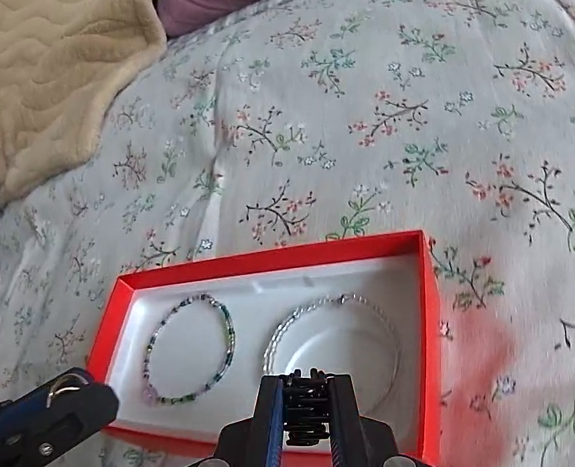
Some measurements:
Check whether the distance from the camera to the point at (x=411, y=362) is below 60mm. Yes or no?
no
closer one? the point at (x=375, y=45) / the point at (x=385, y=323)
The point at (x=385, y=323), it seems.
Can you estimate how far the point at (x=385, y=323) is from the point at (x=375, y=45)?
They're about 244mm apart.
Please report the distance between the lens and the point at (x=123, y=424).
192mm, roughly.
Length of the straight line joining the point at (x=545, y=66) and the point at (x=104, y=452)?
About 405mm, straight-line.
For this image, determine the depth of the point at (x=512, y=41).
I'd say 259mm.
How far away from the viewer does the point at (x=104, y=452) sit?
About 223mm.
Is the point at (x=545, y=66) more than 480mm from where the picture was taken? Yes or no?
no
